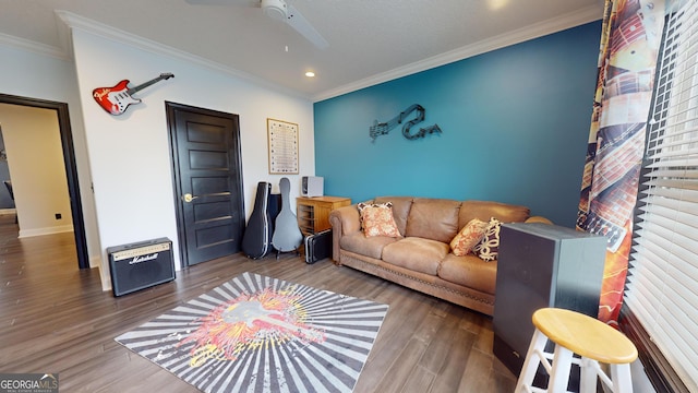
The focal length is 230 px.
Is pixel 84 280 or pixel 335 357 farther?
pixel 84 280

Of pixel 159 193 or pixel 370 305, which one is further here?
pixel 159 193

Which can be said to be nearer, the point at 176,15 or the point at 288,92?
the point at 176,15

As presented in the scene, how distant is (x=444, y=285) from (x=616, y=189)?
4.31ft

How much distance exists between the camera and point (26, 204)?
4.19 m

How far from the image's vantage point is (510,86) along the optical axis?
235 centimetres

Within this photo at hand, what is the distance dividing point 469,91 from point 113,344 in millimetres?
3846

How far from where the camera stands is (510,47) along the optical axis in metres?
2.31

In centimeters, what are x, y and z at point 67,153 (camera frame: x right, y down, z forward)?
(-326, -50, 265)

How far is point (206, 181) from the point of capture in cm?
297

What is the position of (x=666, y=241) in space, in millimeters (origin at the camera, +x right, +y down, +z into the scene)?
(1461, 208, 1055)

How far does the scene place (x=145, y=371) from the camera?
1.39 m

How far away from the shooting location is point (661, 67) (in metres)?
1.14

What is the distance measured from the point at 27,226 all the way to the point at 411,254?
6.74 metres

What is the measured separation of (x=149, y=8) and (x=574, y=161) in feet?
12.6

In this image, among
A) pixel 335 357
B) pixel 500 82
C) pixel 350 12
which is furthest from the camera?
pixel 500 82

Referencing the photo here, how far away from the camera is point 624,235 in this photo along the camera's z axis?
3.85 ft

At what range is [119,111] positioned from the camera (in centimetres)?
225

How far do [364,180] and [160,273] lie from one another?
108 inches

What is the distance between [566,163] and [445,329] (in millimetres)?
1857

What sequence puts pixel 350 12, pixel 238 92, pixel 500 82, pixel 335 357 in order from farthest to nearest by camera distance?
pixel 238 92, pixel 500 82, pixel 350 12, pixel 335 357

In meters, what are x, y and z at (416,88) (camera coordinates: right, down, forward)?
(0.85, -1.37, 2.92)

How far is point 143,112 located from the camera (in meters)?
2.43
